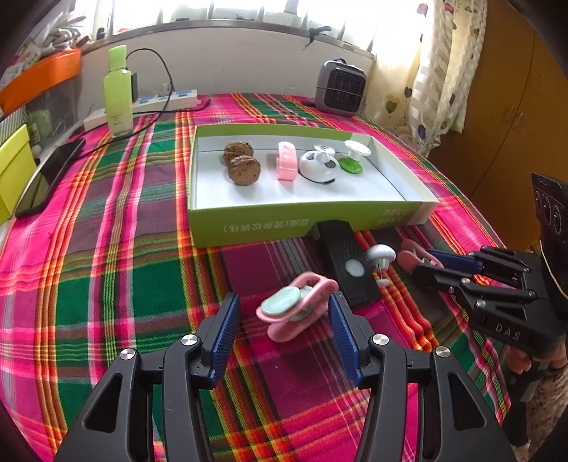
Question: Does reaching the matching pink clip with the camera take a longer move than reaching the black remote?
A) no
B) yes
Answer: B)

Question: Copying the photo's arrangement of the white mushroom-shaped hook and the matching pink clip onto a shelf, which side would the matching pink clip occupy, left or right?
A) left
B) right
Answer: A)

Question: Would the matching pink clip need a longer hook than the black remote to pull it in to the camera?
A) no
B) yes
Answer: B)

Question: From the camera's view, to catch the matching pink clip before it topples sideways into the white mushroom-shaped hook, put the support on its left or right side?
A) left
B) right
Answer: B)

